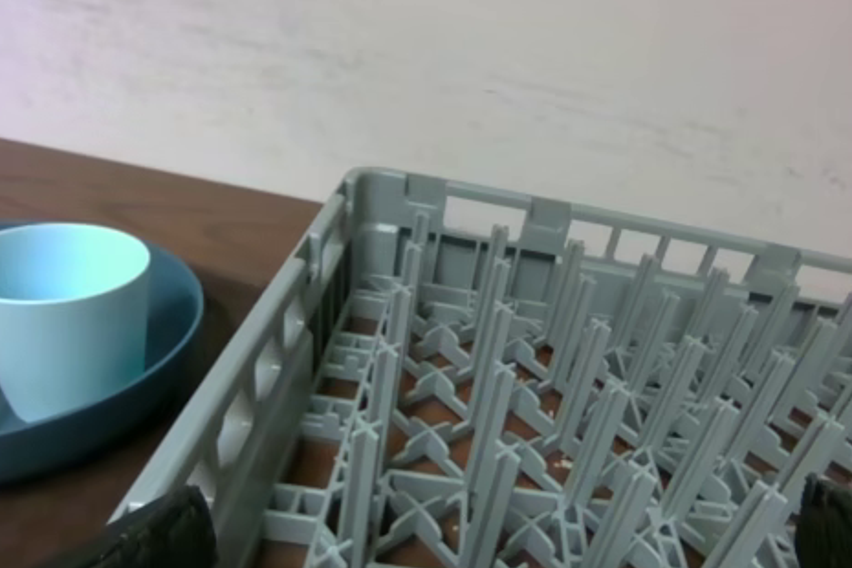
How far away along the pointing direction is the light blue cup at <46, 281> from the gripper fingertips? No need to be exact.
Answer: 0.21 m in the pointing direction.
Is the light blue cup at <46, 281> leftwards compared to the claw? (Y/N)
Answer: Y
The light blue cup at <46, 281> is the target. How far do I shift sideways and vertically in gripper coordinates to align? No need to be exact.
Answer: Go 0.23 m left and 0.04 m down.
